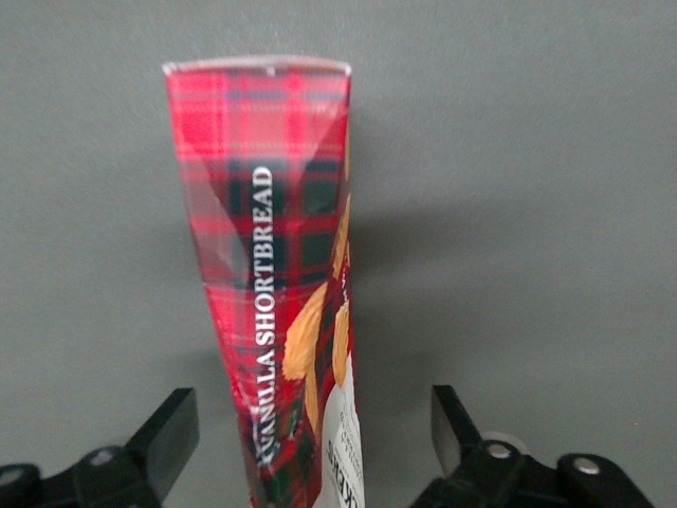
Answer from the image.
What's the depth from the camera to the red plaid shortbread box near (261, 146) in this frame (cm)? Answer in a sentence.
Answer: That's 9.2 centimetres.
